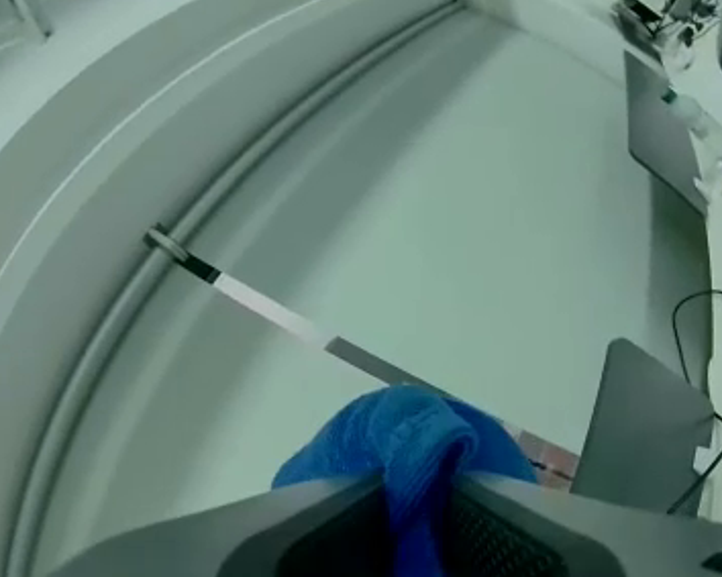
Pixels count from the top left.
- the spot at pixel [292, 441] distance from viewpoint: 50.7 centimetres.
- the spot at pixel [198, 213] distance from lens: 65.9 centimetres.
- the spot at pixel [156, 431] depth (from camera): 50.8 centimetres.
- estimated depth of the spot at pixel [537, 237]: 67.8 centimetres.
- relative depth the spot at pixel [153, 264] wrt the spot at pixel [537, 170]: -16.3 centimetres.
